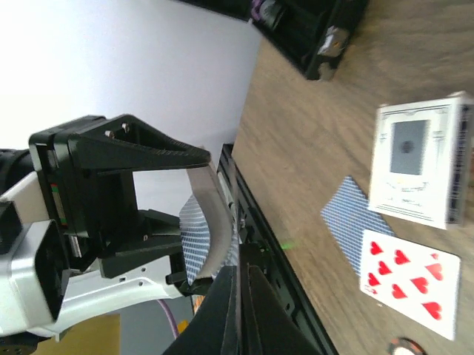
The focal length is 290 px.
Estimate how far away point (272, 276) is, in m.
0.430
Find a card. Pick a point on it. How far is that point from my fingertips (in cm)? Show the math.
Where the fingertips would meet: pixel (240, 281), depth ≈ 9.5 cm
Card: pixel (410, 276), depth ≈ 23.3 cm
Forward = object depth - fingertip depth = 23.3 - 9.5 = 13.8 cm
Right of the fingertips ≈ 14.1 cm
Down from the fingertips ≈ 4.7 cm
Distance = √(forward² + right² + down²) = √(13.8² + 14.1² + 4.7²) = 20.3 cm
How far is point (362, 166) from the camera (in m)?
0.284
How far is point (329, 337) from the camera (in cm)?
33.0
